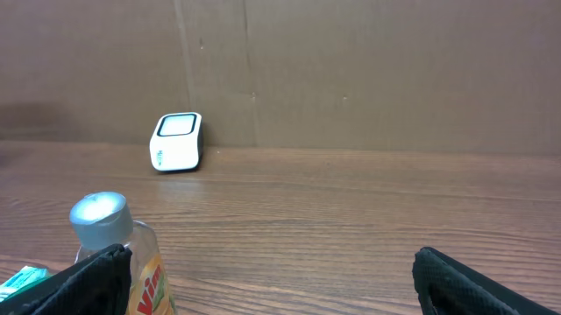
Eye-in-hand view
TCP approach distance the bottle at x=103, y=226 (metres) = 0.06
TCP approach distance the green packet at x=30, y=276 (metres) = 0.15
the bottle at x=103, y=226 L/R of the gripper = left
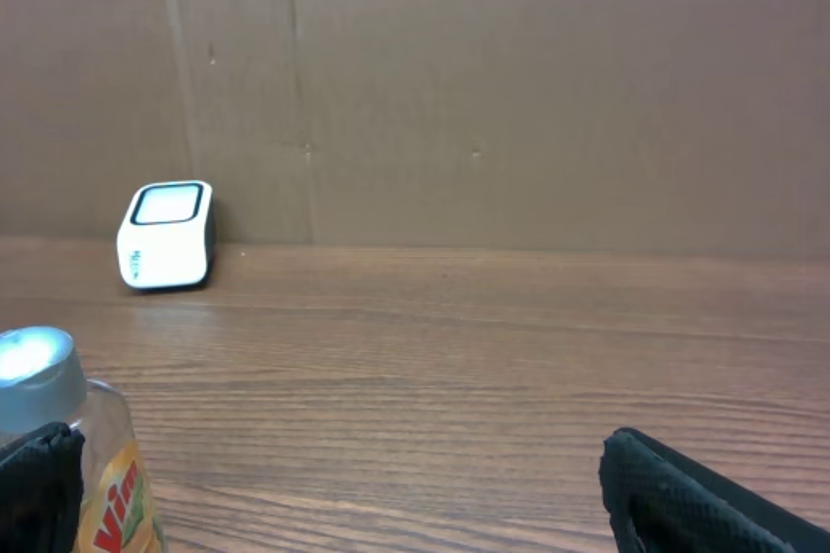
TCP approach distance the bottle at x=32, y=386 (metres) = 0.06
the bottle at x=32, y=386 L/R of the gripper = left
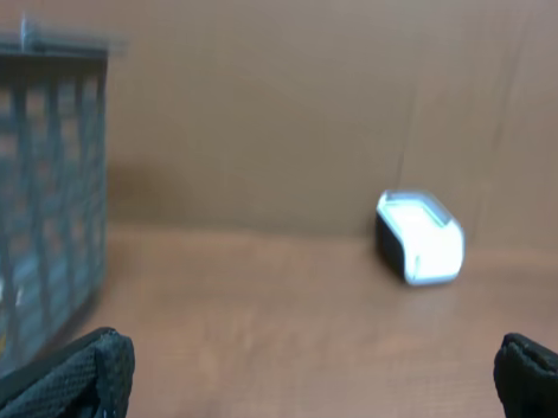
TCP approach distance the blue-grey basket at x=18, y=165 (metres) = 0.17
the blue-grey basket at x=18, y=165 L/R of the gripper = left
